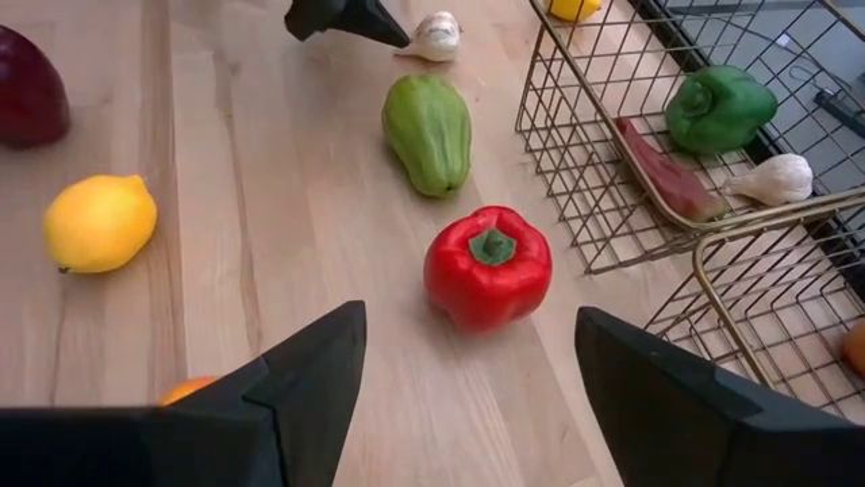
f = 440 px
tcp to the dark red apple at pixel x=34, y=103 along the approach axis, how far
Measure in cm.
Around 22.2 centimeters to go.
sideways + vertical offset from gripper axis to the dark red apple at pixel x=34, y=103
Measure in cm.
To center the dark red apple at pixel x=34, y=103 on the tool axis, the gripper moves 29.1 centimeters to the left and 4.2 centimeters up.
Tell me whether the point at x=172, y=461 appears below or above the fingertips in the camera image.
In the camera image, the point at x=172, y=461 is below the fingertips.
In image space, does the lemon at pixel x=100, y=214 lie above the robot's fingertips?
Yes.
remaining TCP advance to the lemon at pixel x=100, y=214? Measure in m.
0.161 meters in the pointing direction.
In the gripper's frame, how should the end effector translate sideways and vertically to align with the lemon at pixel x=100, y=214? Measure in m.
The sideways and vertical offset from the gripper's axis to the lemon at pixel x=100, y=214 is 0.217 meters to the left and 0.020 meters down.
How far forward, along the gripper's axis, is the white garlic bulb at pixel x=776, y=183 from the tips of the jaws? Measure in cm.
Something like 28.6 centimeters.
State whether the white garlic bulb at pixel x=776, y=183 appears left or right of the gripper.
It's right for the white garlic bulb at pixel x=776, y=183.
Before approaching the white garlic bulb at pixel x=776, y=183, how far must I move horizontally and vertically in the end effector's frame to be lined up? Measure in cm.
To line the gripper up with the white garlic bulb at pixel x=776, y=183 in its own frame, it should move 29.3 centimeters to the right and 2.8 centimeters down.
